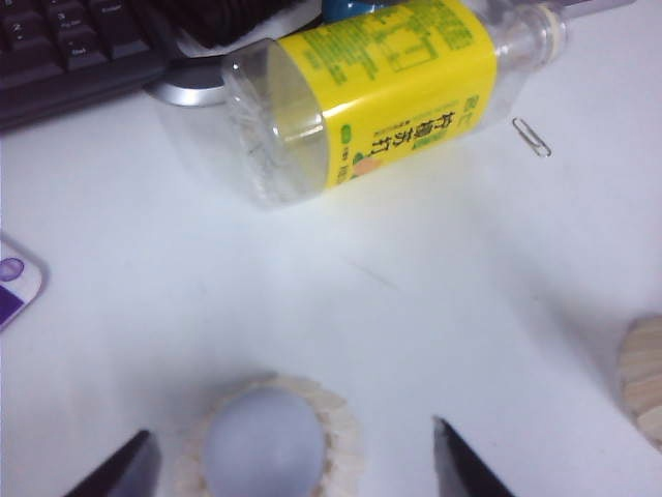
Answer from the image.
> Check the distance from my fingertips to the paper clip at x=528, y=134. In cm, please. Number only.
21.8
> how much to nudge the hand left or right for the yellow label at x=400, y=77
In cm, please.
right: 3.2
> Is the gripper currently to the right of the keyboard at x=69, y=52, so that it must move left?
Yes
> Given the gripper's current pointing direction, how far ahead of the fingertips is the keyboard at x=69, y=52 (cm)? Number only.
16.0
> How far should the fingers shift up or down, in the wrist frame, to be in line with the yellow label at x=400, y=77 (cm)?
up: 4.9
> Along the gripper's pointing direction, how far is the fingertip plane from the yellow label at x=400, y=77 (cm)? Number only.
13.1
